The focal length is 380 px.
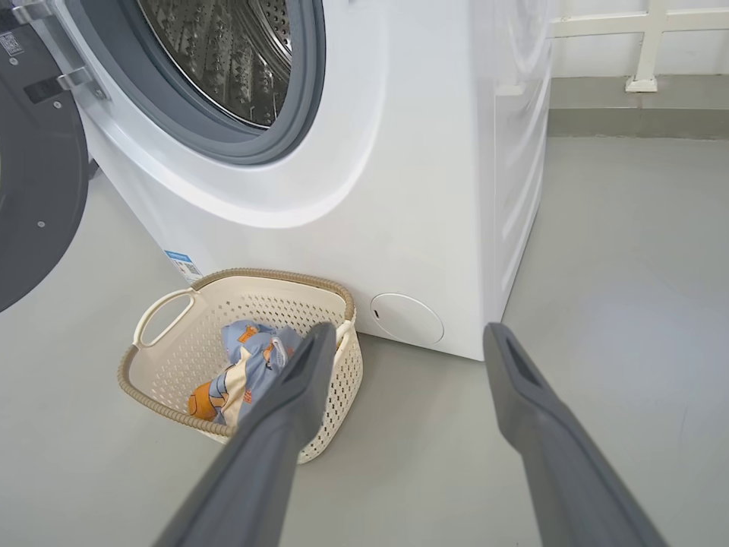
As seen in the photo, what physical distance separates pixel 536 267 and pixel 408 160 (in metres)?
0.390

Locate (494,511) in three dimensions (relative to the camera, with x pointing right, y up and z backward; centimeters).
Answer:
(13.0, -23.9, -36.7)

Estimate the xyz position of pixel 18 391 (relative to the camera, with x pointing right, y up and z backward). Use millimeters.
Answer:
(-613, -210, -693)

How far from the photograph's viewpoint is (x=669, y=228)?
59.8 centimetres

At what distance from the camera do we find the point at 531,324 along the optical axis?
0.526 meters

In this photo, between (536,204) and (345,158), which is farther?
(536,204)

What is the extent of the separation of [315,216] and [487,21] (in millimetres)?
255

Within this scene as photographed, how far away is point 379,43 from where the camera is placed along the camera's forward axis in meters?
0.276

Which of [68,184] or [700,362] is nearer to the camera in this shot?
[700,362]

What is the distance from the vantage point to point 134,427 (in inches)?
22.45

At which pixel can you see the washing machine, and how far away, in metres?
(404, 197), 0.351 metres

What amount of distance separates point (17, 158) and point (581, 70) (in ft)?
3.887

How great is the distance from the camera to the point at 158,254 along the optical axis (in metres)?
0.949

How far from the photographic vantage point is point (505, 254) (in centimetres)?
47.4

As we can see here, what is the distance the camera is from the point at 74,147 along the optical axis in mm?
477

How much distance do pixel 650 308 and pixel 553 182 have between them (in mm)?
382

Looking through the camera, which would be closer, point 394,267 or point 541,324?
point 394,267

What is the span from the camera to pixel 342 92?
327mm
